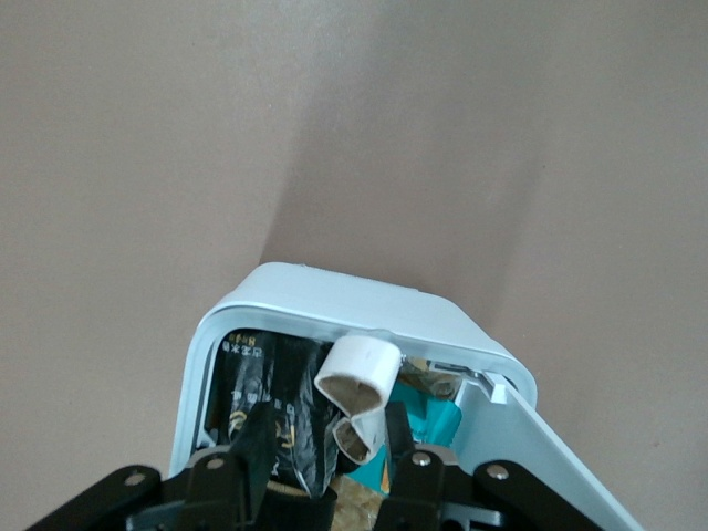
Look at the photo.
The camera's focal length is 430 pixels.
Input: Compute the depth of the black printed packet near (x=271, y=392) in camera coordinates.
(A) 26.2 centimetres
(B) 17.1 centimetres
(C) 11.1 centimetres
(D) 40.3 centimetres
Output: B
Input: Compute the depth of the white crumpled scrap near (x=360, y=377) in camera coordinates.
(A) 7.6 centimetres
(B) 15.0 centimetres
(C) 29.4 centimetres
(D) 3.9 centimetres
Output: B
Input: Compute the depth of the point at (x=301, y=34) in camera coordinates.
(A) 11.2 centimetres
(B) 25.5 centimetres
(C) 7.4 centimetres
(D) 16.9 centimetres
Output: B
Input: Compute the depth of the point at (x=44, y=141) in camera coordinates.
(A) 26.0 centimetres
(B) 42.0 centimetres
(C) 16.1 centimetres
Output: A
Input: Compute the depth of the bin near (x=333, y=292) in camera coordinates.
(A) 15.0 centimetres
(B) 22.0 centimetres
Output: B
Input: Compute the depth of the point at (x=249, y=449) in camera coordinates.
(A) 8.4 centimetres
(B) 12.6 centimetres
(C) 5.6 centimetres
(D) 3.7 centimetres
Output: B
